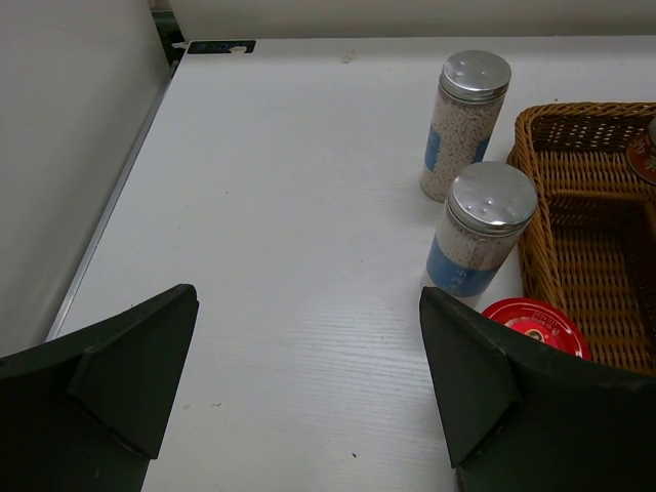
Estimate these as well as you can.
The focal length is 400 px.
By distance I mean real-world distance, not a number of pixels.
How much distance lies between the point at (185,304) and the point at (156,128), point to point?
About 488 millimeters, straight-line.

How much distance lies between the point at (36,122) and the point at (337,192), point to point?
About 336 millimeters, straight-line.

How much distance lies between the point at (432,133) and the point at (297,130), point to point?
About 198 millimeters, straight-line.

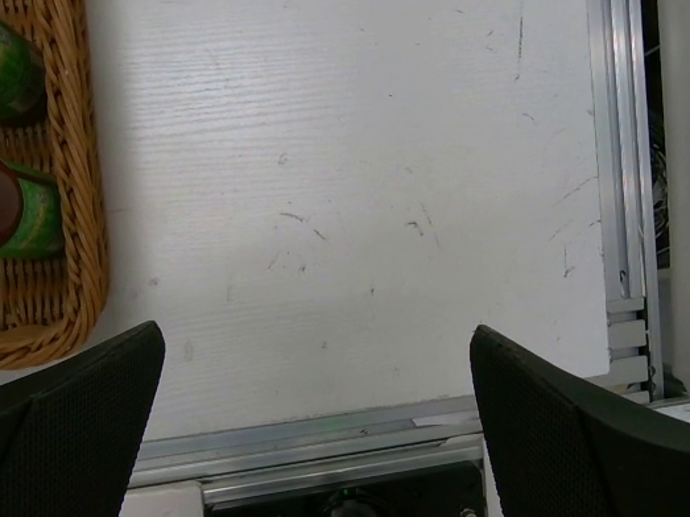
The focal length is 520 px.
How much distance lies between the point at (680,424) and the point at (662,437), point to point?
About 11 millimeters, straight-line.

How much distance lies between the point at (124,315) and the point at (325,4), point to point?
About 249 millimeters, straight-line.

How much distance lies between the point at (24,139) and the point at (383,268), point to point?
About 247 millimeters, straight-line.

